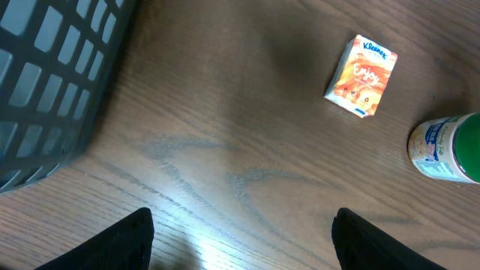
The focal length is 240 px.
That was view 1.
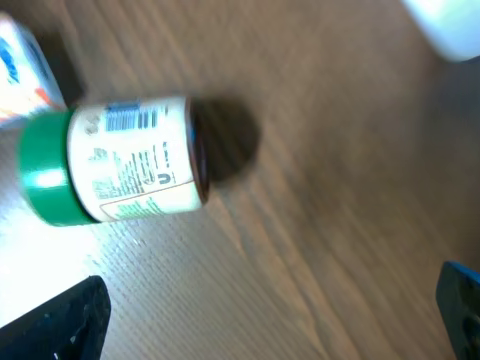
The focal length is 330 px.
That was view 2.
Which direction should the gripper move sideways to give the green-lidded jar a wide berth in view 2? Right
